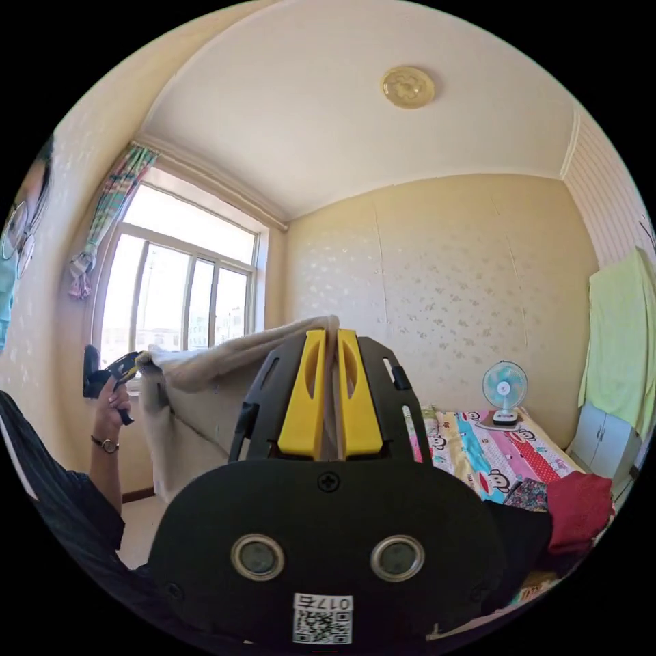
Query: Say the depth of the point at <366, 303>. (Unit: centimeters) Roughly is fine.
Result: 242
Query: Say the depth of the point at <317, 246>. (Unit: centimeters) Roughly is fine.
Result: 286
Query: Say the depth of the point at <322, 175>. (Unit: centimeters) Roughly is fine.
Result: 215
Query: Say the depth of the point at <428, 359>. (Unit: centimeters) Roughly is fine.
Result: 199
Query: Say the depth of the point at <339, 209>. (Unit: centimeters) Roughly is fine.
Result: 268
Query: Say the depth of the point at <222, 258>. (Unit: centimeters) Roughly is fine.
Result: 254
